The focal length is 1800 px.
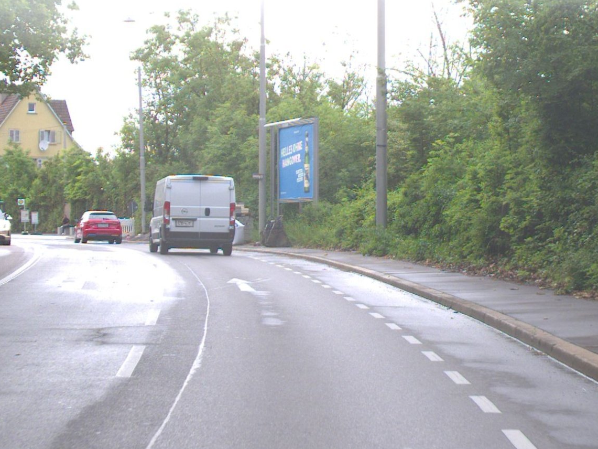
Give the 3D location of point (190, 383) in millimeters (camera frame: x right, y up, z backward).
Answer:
(-833, -1212, -13836)

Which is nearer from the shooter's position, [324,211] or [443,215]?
[443,215]

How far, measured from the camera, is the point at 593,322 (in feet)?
62.5

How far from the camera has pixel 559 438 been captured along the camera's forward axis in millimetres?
11149

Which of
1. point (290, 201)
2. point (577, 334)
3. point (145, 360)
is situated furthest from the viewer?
point (290, 201)

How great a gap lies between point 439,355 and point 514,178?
59.5ft

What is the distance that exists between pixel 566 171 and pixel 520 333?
988 cm

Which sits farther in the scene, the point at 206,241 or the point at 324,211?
the point at 324,211

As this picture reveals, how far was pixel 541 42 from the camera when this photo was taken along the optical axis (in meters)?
29.7

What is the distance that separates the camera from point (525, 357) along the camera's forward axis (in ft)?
54.9

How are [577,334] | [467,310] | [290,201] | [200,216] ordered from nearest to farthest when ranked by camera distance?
[577,334] < [467,310] < [200,216] < [290,201]

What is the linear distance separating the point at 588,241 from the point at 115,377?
14683 mm

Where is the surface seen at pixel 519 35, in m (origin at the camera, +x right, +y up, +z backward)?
(3.59, 3.05, -29.19)

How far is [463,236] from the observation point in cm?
3799

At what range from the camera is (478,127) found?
42.6 metres

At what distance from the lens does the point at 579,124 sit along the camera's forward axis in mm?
28606

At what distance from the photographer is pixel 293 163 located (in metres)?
64.6

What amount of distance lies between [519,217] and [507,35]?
3.97m

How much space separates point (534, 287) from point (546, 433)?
14934 mm

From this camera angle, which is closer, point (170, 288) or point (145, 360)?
point (145, 360)

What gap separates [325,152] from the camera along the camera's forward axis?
61.9 m

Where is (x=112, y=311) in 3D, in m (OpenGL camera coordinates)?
(-2.27, -1.06, -21.91)

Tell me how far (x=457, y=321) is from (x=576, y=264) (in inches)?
287
